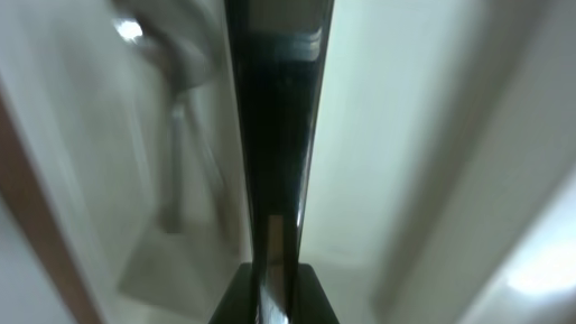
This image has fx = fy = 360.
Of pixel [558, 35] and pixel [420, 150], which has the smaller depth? It's pixel [558, 35].
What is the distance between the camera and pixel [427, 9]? Looks like 0.138 m.
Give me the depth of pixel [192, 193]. About 0.235 m from the camera.
